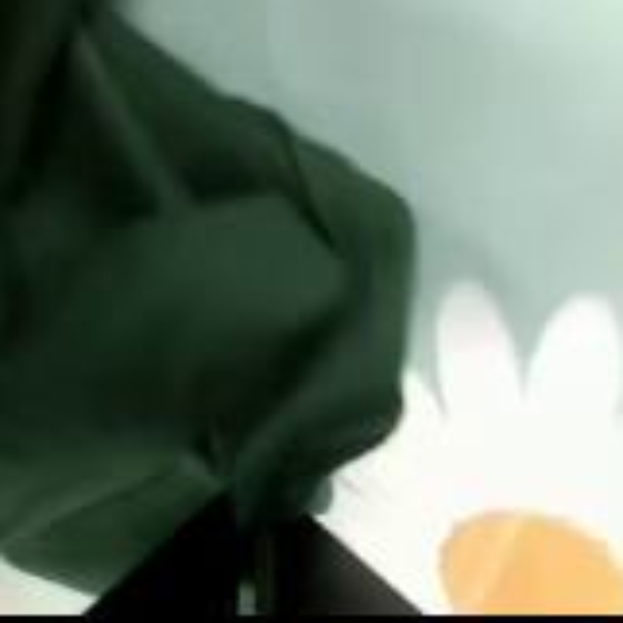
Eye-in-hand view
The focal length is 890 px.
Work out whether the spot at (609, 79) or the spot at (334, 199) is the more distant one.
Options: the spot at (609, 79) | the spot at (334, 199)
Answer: the spot at (334, 199)
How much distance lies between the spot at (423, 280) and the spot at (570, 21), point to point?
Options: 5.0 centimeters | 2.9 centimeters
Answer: 5.0 centimeters
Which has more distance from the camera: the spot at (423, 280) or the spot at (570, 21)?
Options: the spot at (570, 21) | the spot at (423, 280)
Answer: the spot at (423, 280)
